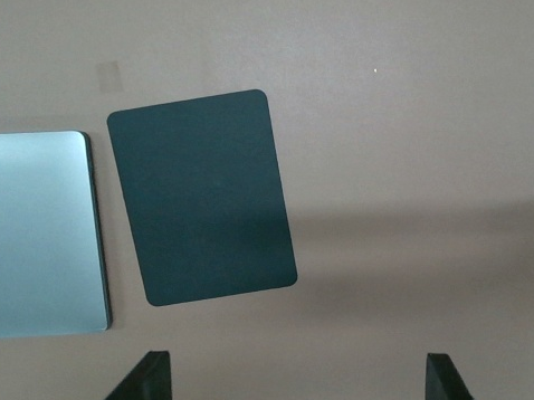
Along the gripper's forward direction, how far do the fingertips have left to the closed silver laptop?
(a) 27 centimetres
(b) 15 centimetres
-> a
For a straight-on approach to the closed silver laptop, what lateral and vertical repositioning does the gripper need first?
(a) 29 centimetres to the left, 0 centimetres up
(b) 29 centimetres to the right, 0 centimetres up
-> a
